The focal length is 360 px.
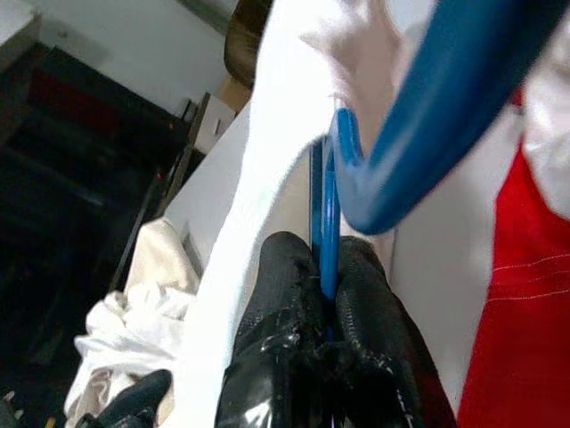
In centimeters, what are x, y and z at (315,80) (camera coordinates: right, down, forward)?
(0.9, -3.6, 9.9)

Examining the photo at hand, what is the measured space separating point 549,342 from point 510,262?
0.04 meters

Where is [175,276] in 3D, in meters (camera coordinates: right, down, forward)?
(-0.154, 0.092, 0.511)

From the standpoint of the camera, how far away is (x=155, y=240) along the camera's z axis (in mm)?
610

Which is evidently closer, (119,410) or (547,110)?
(547,110)

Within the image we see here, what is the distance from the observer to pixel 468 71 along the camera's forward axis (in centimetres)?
4.2

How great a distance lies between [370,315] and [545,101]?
0.499 ft

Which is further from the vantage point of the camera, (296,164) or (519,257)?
(519,257)

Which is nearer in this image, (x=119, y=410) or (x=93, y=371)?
(x=119, y=410)

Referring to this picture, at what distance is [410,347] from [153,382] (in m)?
0.24

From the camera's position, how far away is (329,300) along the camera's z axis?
7.1 cm

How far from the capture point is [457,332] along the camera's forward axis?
18.3 cm

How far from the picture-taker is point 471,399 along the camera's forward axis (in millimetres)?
158

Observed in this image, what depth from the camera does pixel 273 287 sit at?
6.7 centimetres

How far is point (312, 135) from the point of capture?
8.9 centimetres

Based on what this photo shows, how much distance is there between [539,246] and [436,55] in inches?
6.03

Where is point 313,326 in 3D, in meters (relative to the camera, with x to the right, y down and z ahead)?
(0.005, 0.019, 0.061)

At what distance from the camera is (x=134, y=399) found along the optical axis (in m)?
0.24

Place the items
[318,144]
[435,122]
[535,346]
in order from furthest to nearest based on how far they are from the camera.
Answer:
[535,346]
[318,144]
[435,122]

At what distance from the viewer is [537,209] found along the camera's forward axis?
0.542 ft

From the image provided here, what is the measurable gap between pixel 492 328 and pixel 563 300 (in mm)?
30

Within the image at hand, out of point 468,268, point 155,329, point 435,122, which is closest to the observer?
point 435,122

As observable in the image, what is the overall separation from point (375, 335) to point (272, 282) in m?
0.02
